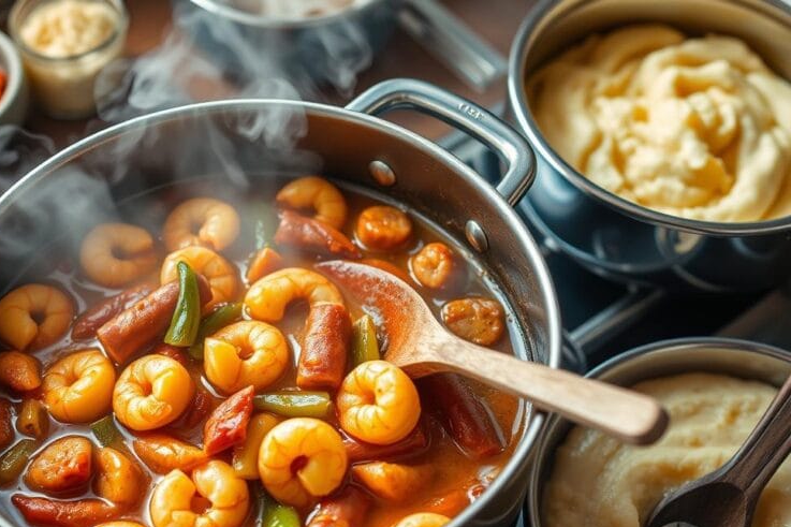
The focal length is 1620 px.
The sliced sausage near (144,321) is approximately 0.019 m in width.
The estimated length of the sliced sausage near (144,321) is 0.057 m.
